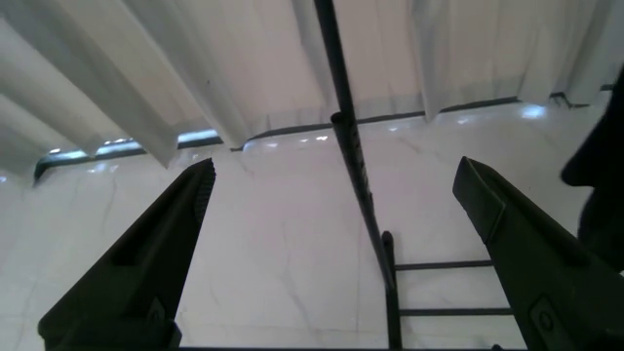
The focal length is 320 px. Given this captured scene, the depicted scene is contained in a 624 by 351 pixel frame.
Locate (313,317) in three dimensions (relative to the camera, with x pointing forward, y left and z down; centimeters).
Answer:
(104.5, -0.5, 46.3)

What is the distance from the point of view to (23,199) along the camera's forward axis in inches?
74.97

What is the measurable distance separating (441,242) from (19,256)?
2.034m

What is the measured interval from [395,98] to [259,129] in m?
0.677

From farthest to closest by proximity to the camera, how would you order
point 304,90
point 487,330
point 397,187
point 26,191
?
point 26,191 → point 304,90 → point 397,187 → point 487,330

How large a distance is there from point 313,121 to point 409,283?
0.870 m

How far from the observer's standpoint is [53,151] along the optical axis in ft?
6.448

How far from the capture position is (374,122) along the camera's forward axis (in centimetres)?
149.0

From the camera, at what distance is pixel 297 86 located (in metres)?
1.418

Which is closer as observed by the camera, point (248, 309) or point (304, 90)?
point (248, 309)

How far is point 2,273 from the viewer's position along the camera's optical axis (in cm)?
157.1

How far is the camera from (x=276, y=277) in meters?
1.169

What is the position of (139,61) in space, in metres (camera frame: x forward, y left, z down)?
(1.378, 0.756, -0.507)

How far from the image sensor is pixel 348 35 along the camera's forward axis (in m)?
1.212

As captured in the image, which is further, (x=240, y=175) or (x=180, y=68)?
(x=240, y=175)

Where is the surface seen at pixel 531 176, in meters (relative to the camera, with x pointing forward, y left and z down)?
(1.128, -0.787, -0.001)

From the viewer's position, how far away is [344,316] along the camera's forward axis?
101.9 centimetres

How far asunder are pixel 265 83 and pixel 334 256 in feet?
2.659

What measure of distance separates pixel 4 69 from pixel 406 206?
1915 millimetres

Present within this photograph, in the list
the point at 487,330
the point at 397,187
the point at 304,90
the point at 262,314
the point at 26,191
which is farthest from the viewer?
the point at 26,191

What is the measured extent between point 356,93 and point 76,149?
174.6 cm

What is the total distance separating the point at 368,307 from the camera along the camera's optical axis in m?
1.016

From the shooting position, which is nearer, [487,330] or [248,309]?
[487,330]
